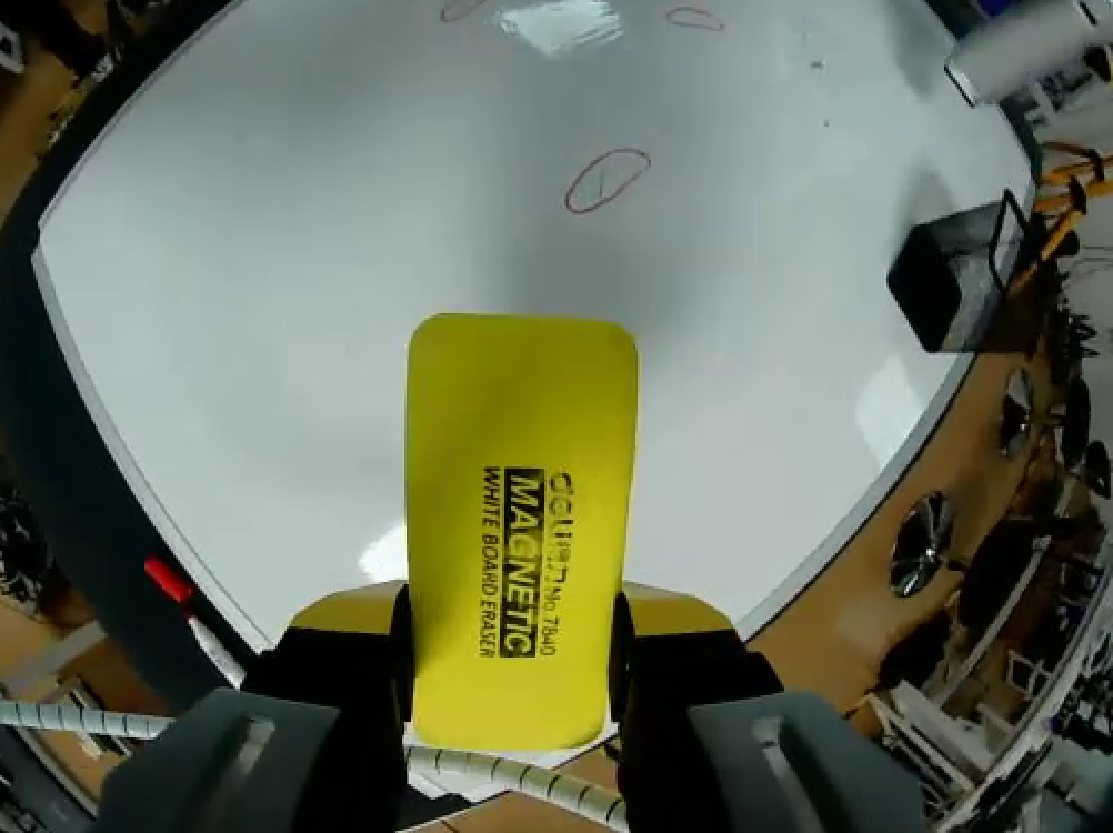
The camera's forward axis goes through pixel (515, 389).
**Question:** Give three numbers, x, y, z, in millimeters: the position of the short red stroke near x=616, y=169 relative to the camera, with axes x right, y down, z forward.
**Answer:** (57, -118, 233)

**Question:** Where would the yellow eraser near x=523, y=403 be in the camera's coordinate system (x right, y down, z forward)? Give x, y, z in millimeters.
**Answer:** (2, 3, 88)

